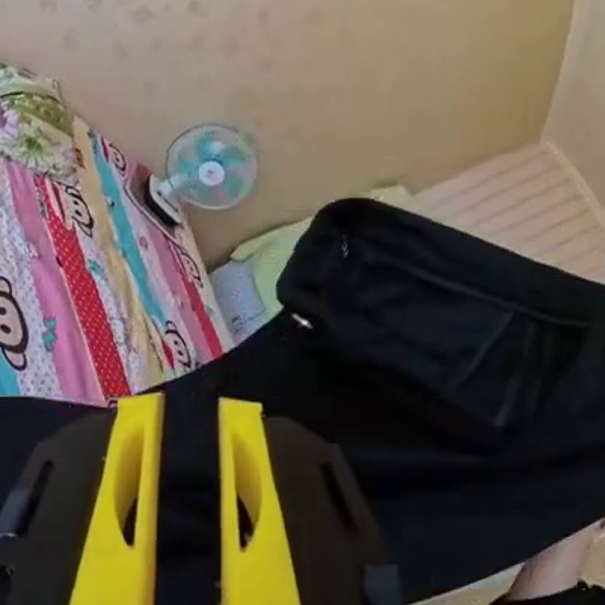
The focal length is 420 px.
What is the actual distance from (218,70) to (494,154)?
2.237 meters

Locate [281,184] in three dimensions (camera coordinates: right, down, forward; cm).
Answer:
(-10.1, -67.3, 244.3)

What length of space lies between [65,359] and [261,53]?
146.0 centimetres

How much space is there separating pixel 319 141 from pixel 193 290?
1.137 m

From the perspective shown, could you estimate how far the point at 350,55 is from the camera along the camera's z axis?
71.46 inches

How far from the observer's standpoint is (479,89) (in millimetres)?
2321

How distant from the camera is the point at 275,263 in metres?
2.701

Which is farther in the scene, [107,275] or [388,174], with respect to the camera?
[388,174]

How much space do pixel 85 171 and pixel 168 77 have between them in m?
0.526

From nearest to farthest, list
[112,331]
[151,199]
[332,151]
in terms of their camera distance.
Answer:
1. [112,331]
2. [151,199]
3. [332,151]

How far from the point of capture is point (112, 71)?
54.02 inches

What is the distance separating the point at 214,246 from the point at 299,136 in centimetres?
88.9

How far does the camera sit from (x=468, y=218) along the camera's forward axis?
2987mm

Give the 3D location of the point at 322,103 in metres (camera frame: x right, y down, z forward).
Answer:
(0.130, -0.967, 2.021)

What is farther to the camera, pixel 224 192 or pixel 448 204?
pixel 448 204

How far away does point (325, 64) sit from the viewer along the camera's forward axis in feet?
5.942

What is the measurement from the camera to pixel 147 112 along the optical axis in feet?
5.279

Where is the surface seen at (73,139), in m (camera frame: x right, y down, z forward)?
(-0.709, -0.578, 1.241)

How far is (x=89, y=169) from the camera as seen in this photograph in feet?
4.436

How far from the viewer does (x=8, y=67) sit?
42.23 inches

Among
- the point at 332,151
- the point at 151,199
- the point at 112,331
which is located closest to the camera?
the point at 112,331

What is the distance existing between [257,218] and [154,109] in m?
1.091
